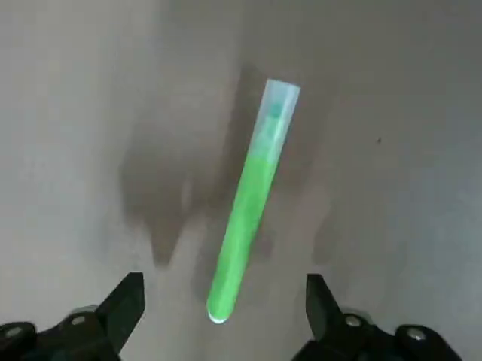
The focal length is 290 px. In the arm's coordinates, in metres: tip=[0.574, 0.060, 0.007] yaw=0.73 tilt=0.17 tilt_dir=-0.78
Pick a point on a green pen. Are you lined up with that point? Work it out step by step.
Green pen: at (248, 218)
Going straight down, the gripper lands at: (226, 279)
Gap right in the image ~ 0.012 m
Gap up in the image ~ 0.037 m
Image right, in the arm's axes = (cos(yaw), sin(yaw)) = (cos(0.73), sin(0.73)) = (0.745, 0.667)
Image up, in the arm's axes = (-sin(yaw), cos(yaw)) = (-0.667, 0.745)
Move = gap right * image right + gap up * image up = 0.012 * (0.745, 0.667) + 0.037 * (-0.667, 0.745) = (-0.016, 0.036) m
Goal = tip + move = (0.574, 0.060) + (-0.016, 0.036) = (0.558, 0.096) m
Length of the move = sqrt((-0.016)**2 + 0.036**2) = 0.039 m
Lined up (within 0.02 m)? 0.039 >= 0.02, so no
